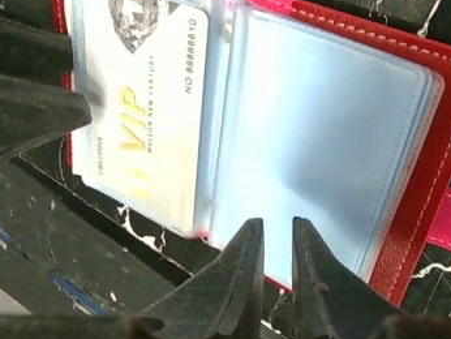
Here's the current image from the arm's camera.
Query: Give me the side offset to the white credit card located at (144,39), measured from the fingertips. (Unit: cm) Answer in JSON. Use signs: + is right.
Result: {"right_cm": -4.5}
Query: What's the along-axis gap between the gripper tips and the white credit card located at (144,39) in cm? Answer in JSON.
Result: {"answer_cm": 6.0}
